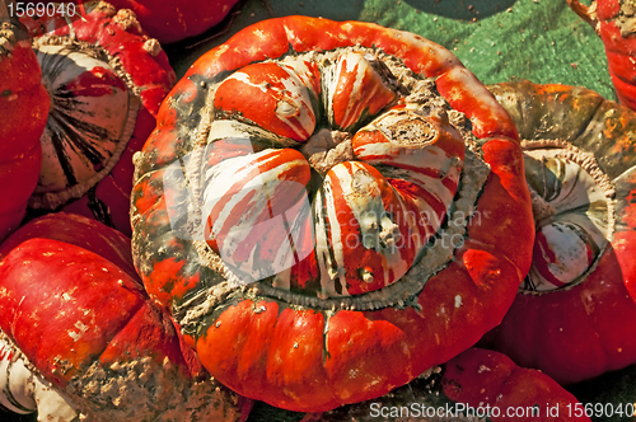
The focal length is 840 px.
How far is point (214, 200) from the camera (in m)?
0.499
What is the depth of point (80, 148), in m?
0.631
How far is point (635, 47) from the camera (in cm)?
60.1
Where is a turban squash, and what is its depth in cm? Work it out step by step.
Location: (330, 211)
Edge pixels: (135, 230), (528, 192)
Size in pixels = sqrt((528 - 135)^2 + (230 - 192)^2) = 395 px
Actual size: about 24.0 cm
Distance = focal length * actual size / size in pixels = 840 * 24.0 / 395 = 51.0 cm
